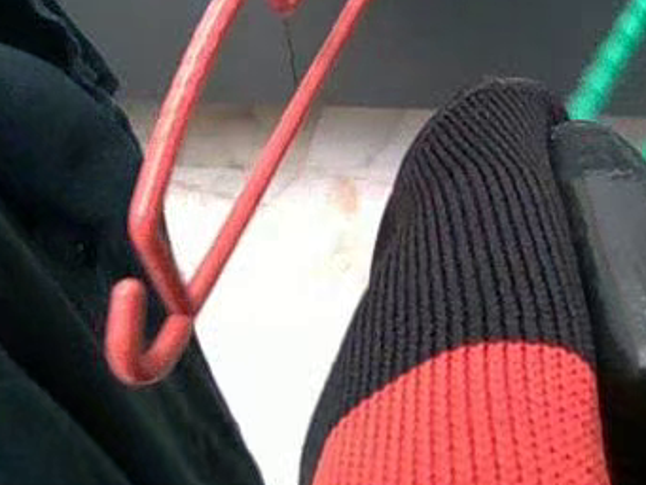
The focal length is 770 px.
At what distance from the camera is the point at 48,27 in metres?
0.43

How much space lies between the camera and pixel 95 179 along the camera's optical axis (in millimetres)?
401

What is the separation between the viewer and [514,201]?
0.218ft

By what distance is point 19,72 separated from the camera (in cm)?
36.0

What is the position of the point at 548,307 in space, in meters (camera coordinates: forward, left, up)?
(0.062, -0.019, -0.005)

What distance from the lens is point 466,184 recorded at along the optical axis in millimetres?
70

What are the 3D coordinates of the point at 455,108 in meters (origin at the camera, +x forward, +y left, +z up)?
(0.085, -0.015, 0.015)

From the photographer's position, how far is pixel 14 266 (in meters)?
0.35

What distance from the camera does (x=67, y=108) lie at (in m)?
0.38

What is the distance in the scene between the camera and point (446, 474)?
67 mm

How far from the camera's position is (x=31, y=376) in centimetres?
36.7

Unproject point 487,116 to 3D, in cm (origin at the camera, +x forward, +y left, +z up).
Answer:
(8.1, -1.8, 1.4)
